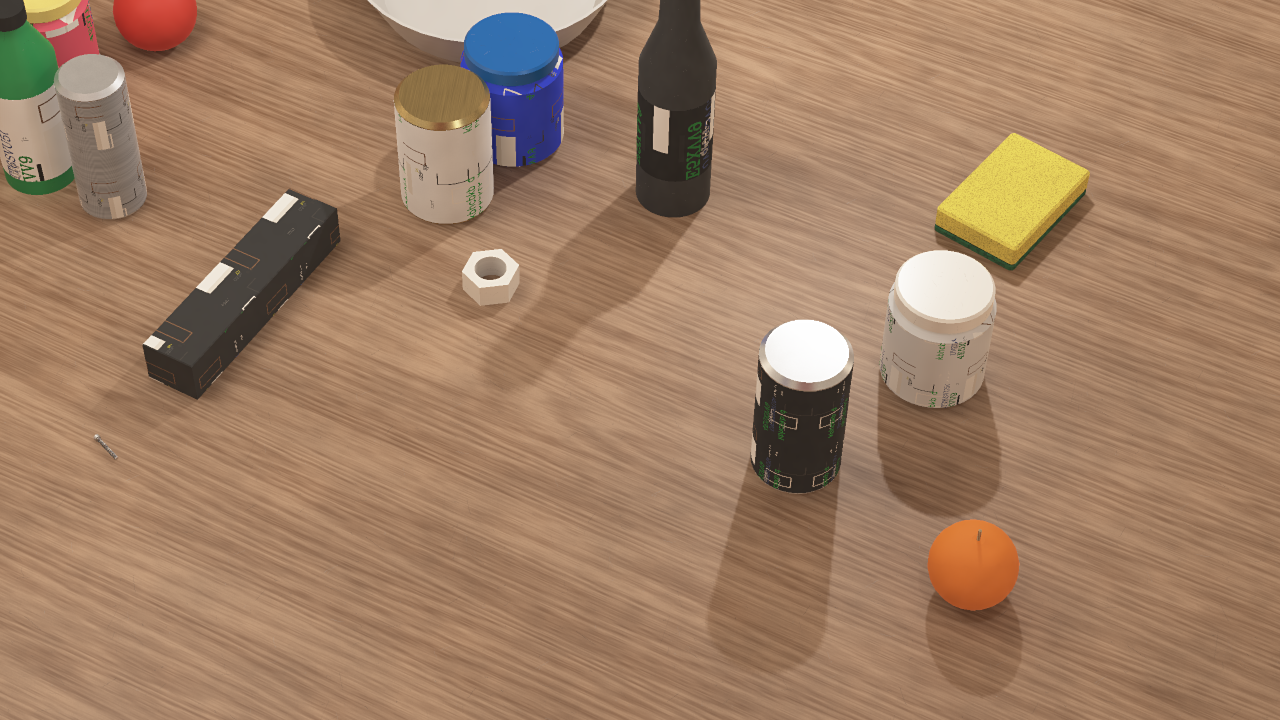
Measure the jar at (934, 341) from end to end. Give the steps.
Physical span ≈ 11.6 cm
Opposite edges: (923, 406), (951, 252)
Span in the image = √((951 − 923)² + (406 − 252)²) = 157 px
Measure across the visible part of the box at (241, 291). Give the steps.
Physical span ≈ 5.5 cm
Opposite edges: (215, 268), (270, 317)
Span in the image = √((270 − 215)² + (317 − 268)²) = 74 px
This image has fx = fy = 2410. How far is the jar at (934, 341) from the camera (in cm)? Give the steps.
Distance = focal length × physical span ÷ span in the image = 2410 × 11.6 ÷ 157 = 178.1 cm
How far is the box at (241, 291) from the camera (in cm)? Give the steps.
Distance = focal length × physical span ÷ span in the image = 2410 × 5.5 ÷ 74 = 179.1 cm
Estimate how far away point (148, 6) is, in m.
1.997
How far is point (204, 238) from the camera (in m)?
1.900
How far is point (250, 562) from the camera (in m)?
1.692
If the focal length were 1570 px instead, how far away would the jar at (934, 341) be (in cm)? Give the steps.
Distance = focal length × physical span ÷ span in the image = 1570 × 11.6 ÷ 157 = 116.0 cm
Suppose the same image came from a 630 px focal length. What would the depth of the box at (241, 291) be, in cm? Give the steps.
Distance = focal length × physical span ÷ span in the image = 630 × 5.5 ÷ 74 = 46.8 cm
